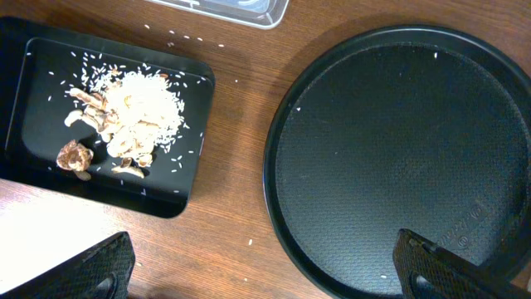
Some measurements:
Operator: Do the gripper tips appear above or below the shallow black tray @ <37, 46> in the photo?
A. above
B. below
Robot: B
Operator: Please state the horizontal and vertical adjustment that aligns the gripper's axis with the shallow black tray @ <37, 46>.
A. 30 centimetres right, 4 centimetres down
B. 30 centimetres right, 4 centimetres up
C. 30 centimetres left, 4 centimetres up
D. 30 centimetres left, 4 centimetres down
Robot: C
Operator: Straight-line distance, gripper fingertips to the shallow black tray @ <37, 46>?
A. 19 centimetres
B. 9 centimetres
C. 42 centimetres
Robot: C
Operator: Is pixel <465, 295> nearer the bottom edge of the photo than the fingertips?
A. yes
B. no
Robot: A
